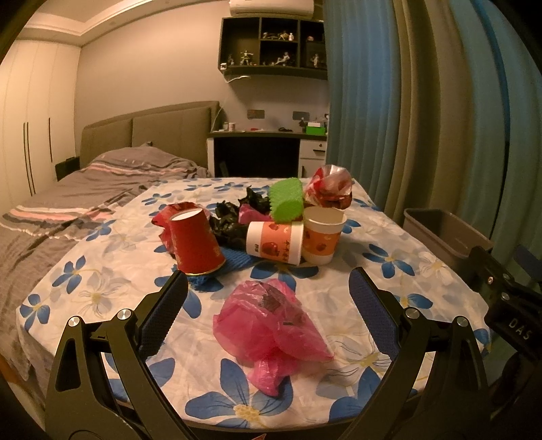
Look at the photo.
Input: need width of the fallen orange-printed cup near <274, 242>
Report lengths in cm.
Output: about 5.5 centimetres
Input: Need the fallen orange-printed cup near <274, 242>'s length. Report lengths in cm.
Output: about 8.1 centimetres
Input: Camera-to-fallen orange-printed cup near <274, 242> range? Report lengths in cm.
Output: about 29.3 centimetres
Input: Is the desk near <256, 148> nearer the camera than the green foam sleeve near <286, 200>, or is it the reverse?
Output: the green foam sleeve
Input: From the camera's point of view, which is nearer: the upside-down red cup near <195, 242> or the crumpled pink plastic bag near <271, 321>?
Output: the crumpled pink plastic bag
